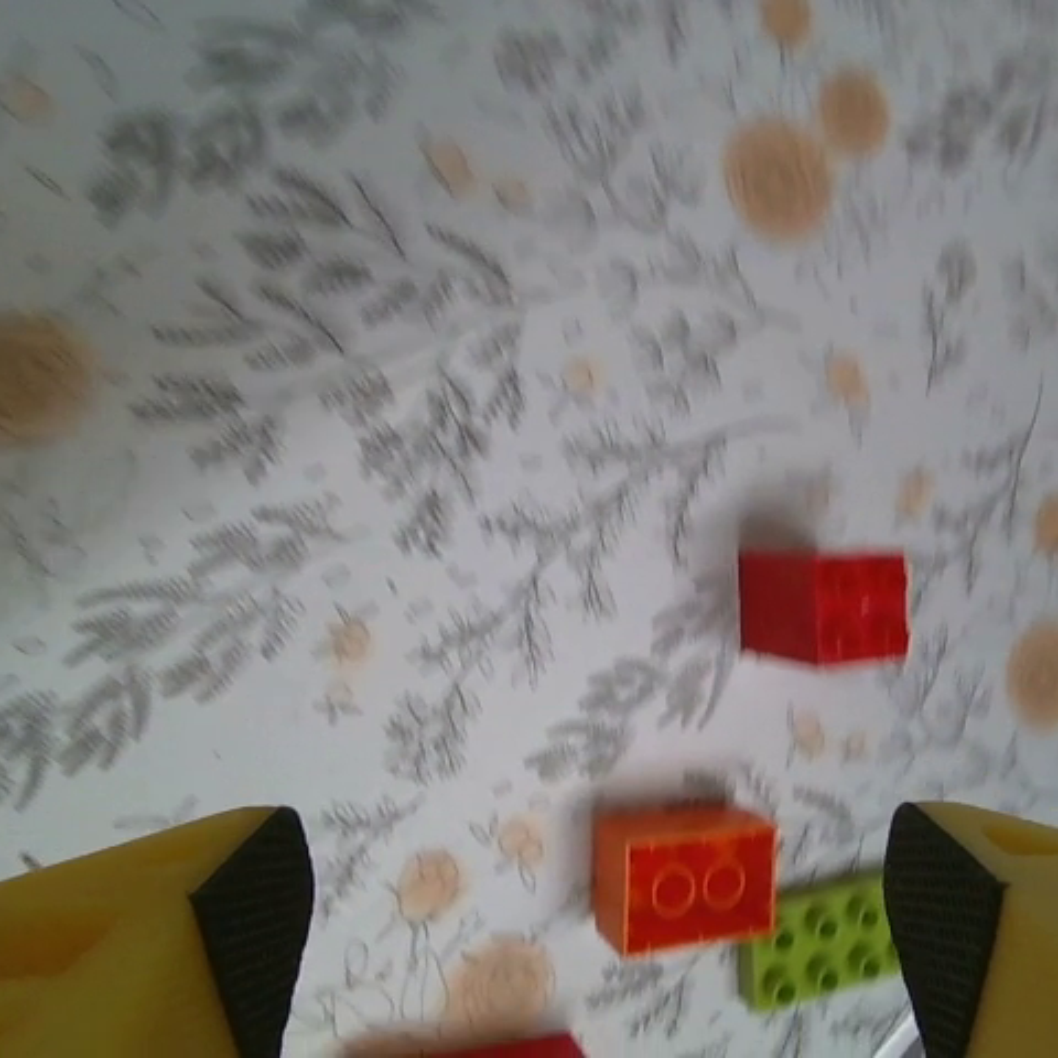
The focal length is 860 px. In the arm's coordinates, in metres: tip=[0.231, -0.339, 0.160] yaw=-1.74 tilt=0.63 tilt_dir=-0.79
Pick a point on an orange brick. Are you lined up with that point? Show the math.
Orange brick: pixel (684, 876)
Where the gripper would land, going straight down: (382, 688)
Gap right in the picture ~ 0.079 m
Gap up in the picture ~ -0.054 m
Picture right, in the arm's axes = (cos(yaw), sin(yaw)) = (cos(-1.74), sin(-1.74)) = (-0.168, -0.986)
Picture up, in the arm's axes = (-sin(yaw), cos(yaw)) = (0.986, -0.168)
Move = gap right * picture right + gap up * picture up = 0.079 * (-0.168, -0.986) + (-0.054) * (0.986, -0.168) = (-0.067, -0.069) m
Goal = tip + move = (0.231, -0.339) + (-0.067, -0.069) = (0.164, -0.408) m
Length of the move = sqrt((-0.067)**2 + (-0.069)**2) = 0.096 m
Lined up (within 0.02 m)? 0.096 >= 0.02, so no
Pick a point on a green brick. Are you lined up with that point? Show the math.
Green brick: pixel (821, 953)
Where the gripper would land, going straight down: (382, 688)
Gap right in the picture ~ 0.133 m
Gap up in the picture ~ -0.090 m
Picture right, in the arm's axes = (cos(yaw), sin(yaw)) = (cos(-1.74), sin(-1.74)) = (-0.168, -0.986)
Picture up, in the arm's axes = (-sin(yaw), cos(yaw)) = (0.986, -0.168)
Move = gap right * picture right + gap up * picture up = 0.133 * (-0.168, -0.986) + (-0.090) * (0.986, -0.168) = (-0.111, -0.116) m
Goal = tip + move = (0.231, -0.339) + (-0.111, -0.116) = (0.120, -0.455) m
Length of the move = sqrt((-0.111)**2 + (-0.116)**2) = 0.161 m
Lined up (within 0.02 m)? 0.161 >= 0.02, so no
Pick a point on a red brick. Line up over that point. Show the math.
Red brick: pixel (821, 605)
Where the gripper would land, going straight down: (382, 688)
Gap right in the picture ~ 0.111 m
Gap up in the picture ~ 0.020 m
Picture right, in the arm's axes = (cos(yaw), sin(yaw)) = (cos(-1.74), sin(-1.74)) = (-0.168, -0.986)
Picture up, in the arm's axes = (-sin(yaw), cos(yaw)) = (0.986, -0.168)
Move = gap right * picture right + gap up * picture up = 0.111 * (-0.168, -0.986) + 0.020 * (0.986, -0.168) = (0.001, -0.113) m
Goal = tip + move = (0.231, -0.339) + (0.001, -0.113) = (0.232, -0.452) m
Length of the move = sqrt(0.001**2 + (-0.113)**2) = 0.113 m
Already lined up (within 0.02 m)? 0.113 >= 0.02, so no
